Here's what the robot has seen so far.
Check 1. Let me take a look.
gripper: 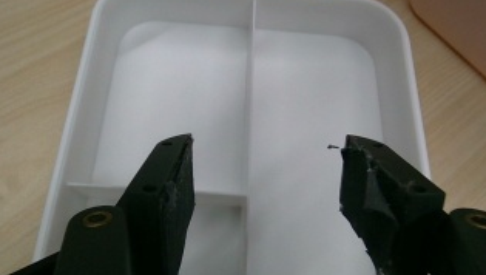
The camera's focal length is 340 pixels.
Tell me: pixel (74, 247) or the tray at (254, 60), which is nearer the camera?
Pixel (74, 247).
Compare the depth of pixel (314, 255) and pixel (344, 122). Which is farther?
Pixel (344, 122).
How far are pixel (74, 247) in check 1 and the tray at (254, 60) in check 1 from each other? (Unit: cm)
Approx. 13.7 cm.
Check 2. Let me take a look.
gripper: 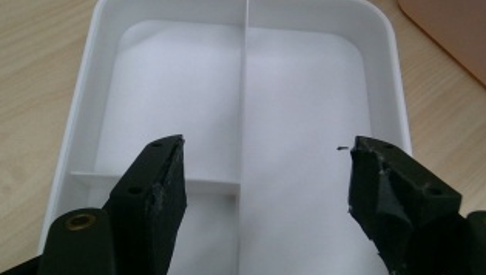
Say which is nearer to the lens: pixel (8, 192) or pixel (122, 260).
Pixel (122, 260).
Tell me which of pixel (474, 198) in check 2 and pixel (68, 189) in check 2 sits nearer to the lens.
Pixel (68, 189) in check 2.
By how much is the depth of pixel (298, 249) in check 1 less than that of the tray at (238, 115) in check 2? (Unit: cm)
3.0 cm.
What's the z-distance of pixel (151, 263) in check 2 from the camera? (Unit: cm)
Approx. 7.3 cm.
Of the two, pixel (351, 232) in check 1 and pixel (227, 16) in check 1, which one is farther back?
Pixel (227, 16) in check 1.
